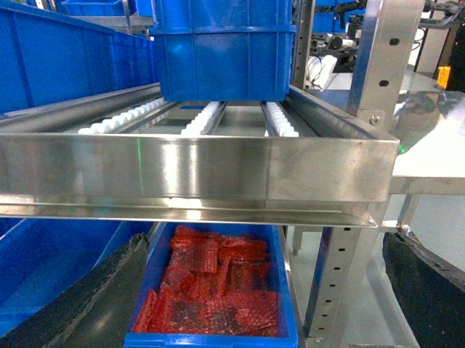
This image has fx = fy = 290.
**Question:** How long is the large blue plastic crate at (233,63), measured along its longest visible side?
a. 33.3 cm
b. 94.8 cm
c. 19.7 cm
d. 56.2 cm
**Answer:** a

**Question:** What's the minimum gripper opening that fits around the large blue plastic crate at (233,63)?
a. 10.4 cm
b. 16.4 cm
**Answer:** b

**Question:** What's the depth of the large blue plastic crate at (233,63) in this frame?
a. 33.2 cm
b. 15.4 cm
c. 71.6 cm
**Answer:** c

